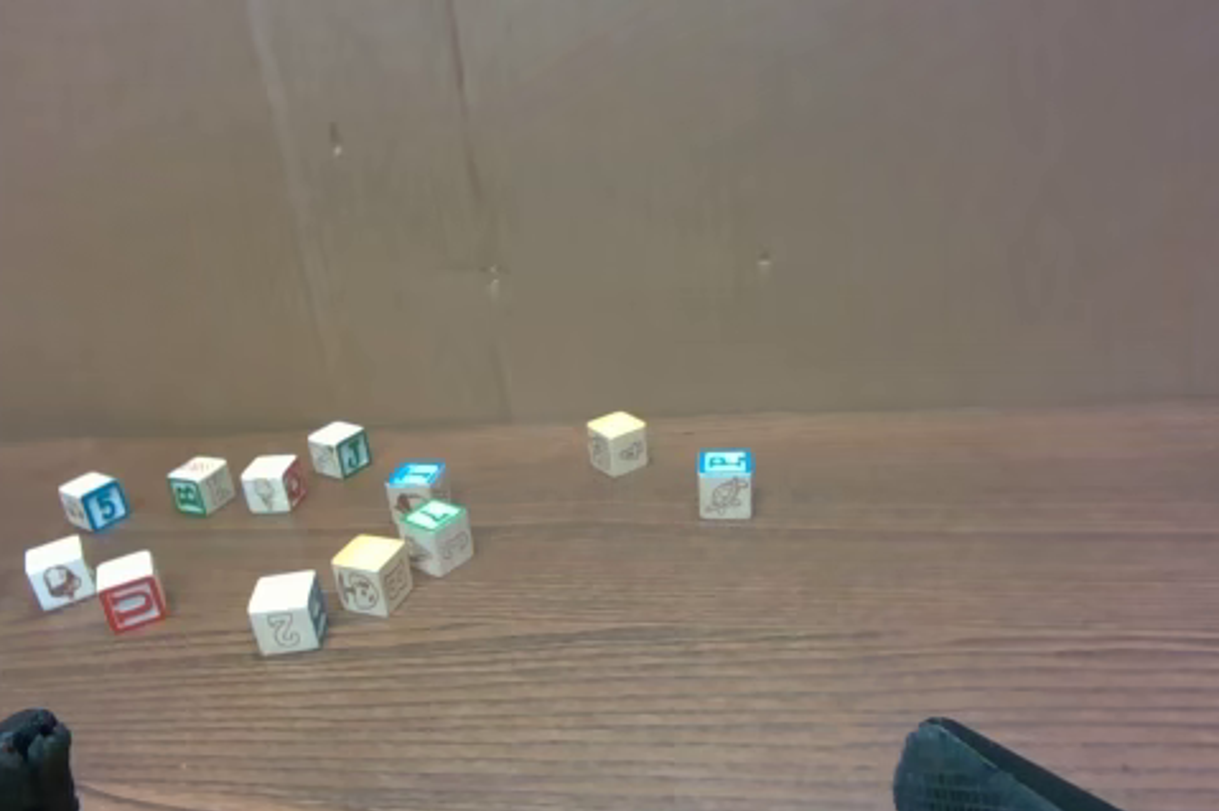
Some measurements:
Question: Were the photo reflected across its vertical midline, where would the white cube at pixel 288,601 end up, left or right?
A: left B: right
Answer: B

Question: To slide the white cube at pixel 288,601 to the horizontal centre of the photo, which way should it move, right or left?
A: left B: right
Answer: B

